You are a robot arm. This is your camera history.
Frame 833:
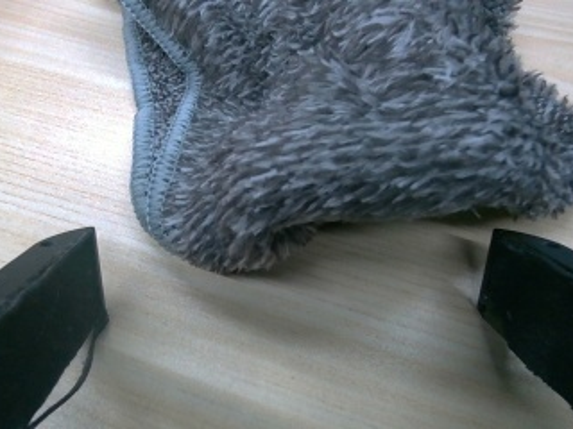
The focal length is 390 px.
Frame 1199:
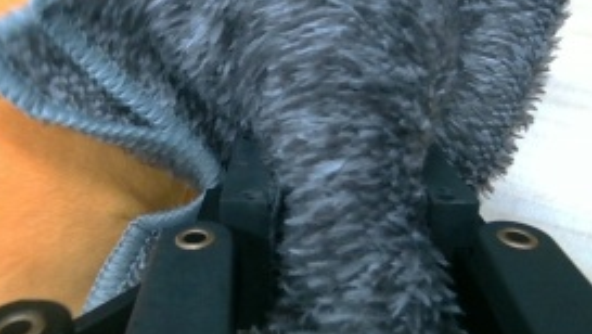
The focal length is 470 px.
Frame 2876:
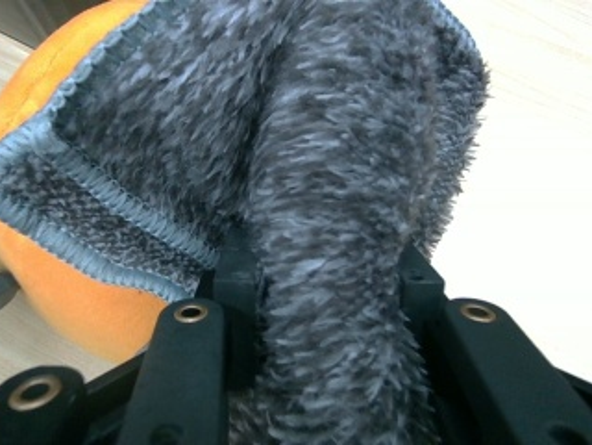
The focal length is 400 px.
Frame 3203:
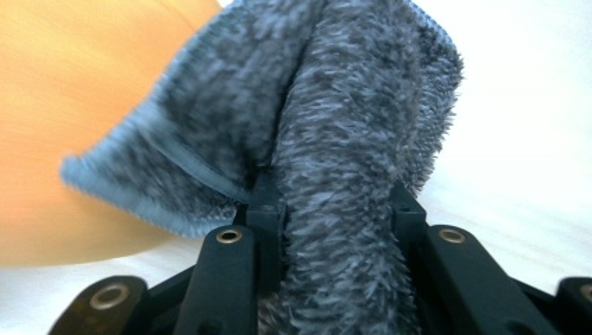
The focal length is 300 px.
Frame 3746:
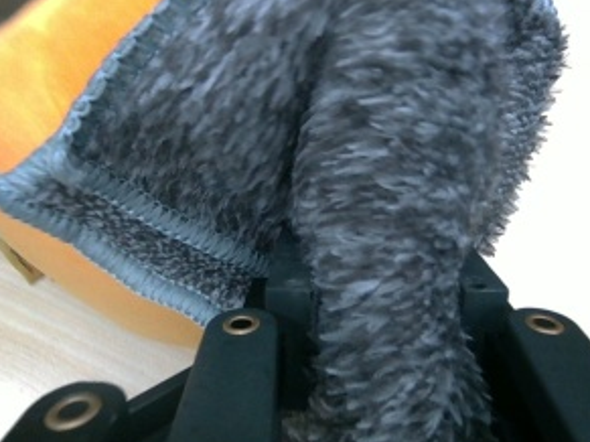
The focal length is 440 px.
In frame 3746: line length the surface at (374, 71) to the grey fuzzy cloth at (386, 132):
0.01m.
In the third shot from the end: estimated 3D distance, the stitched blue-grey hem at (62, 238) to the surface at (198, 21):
0.05m.
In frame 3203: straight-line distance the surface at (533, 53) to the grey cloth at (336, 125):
0.19m.
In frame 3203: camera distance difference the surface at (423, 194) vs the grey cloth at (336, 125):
0.08m.
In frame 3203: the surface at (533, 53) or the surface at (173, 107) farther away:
The surface at (533, 53).
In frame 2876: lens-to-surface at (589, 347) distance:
0.19m.
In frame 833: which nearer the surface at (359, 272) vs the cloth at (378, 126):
The cloth at (378, 126).
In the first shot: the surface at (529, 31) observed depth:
0.15m.
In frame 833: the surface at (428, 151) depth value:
0.07m.
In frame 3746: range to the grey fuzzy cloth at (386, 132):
0.08m.
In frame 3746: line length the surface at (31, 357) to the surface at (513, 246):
0.23m.
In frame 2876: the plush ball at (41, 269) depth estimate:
0.10m.
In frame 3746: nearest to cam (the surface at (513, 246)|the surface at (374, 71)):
The surface at (374, 71).
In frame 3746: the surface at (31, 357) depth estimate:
0.19m.
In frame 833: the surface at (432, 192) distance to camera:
0.07m.
